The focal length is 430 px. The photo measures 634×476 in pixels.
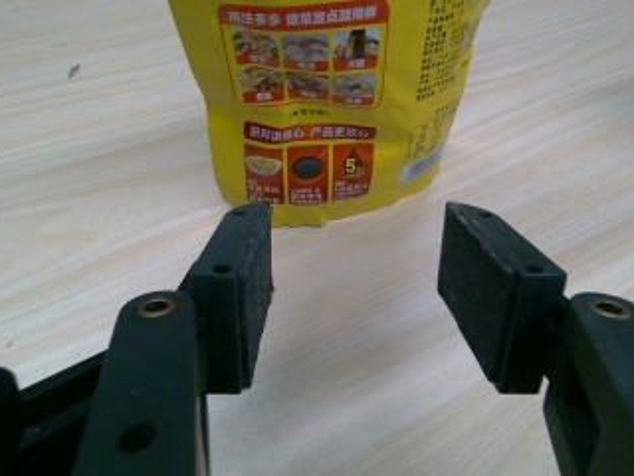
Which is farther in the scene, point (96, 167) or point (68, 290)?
point (96, 167)

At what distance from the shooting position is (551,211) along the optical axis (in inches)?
8.17

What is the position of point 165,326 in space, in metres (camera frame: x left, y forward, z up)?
(0.024, 0.069, -0.014)

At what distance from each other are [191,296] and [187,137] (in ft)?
0.583

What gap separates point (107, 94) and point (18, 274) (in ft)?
0.431

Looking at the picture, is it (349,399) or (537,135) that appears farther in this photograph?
(537,135)

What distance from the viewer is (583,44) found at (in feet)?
1.028

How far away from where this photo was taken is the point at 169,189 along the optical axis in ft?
0.695

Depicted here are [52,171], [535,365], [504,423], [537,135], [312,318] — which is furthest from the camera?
[537,135]

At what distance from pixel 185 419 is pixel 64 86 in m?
0.280

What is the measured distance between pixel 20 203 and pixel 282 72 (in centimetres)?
14.6

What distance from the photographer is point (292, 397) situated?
0.489 ft

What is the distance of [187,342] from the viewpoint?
0.066 m

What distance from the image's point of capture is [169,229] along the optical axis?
19.6cm

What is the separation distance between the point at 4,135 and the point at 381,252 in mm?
211

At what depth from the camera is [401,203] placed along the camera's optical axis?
0.209 m

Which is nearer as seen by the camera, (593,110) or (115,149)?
(115,149)

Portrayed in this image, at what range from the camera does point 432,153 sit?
0.192m

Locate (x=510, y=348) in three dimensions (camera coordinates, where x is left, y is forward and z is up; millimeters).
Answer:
(-37, 81, -21)

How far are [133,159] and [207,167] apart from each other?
3.9 centimetres

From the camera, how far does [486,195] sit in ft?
0.699

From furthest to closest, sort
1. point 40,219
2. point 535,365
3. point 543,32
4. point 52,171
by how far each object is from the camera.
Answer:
1. point 543,32
2. point 52,171
3. point 40,219
4. point 535,365

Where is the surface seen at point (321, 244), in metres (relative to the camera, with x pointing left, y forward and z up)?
(-0.002, 0.191, -0.003)
